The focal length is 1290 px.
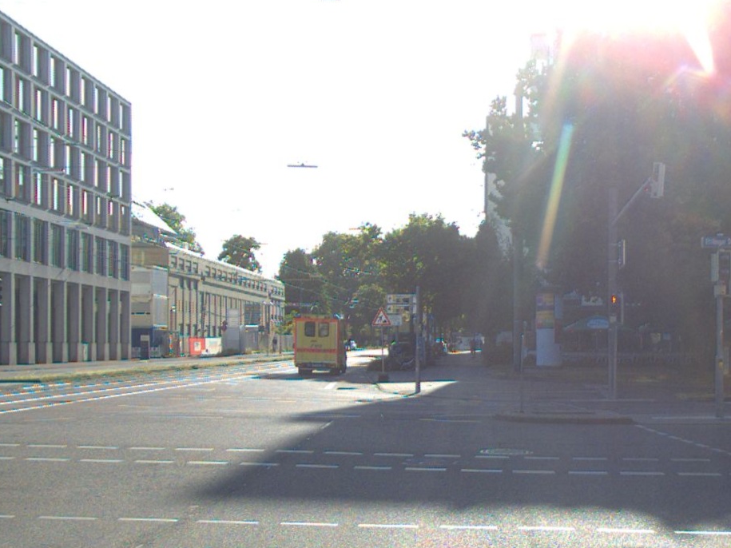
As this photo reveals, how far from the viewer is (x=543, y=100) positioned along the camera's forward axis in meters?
51.4

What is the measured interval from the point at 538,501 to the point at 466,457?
4.72m

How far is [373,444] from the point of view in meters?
19.7

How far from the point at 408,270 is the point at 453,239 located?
3.22 m

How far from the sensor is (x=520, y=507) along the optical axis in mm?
12441

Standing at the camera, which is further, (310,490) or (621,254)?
(621,254)

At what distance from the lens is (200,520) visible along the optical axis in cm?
1152

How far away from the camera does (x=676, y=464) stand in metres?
16.8

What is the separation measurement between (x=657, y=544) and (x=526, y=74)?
42415 mm

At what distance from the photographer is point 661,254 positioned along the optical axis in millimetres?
43381

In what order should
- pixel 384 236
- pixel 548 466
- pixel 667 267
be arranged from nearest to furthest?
1. pixel 548 466
2. pixel 667 267
3. pixel 384 236

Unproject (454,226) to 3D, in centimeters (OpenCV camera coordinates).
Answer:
(518, -265, 7578)

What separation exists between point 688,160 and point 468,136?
1172cm

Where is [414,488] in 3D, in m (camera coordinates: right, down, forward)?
(0.53, 2.23, 14.06)

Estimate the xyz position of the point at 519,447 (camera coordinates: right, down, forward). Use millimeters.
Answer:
(2312, 2495, 19230)

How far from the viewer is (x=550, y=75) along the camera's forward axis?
51.6 meters

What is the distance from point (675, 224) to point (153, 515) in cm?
3458

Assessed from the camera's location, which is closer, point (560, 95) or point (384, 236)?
point (560, 95)

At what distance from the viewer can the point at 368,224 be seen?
79480 millimetres

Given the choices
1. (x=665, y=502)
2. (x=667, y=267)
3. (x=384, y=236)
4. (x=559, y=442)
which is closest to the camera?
(x=665, y=502)

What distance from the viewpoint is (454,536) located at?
34.7 feet

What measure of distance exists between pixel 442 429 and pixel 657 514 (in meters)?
10.5

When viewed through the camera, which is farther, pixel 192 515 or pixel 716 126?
pixel 716 126
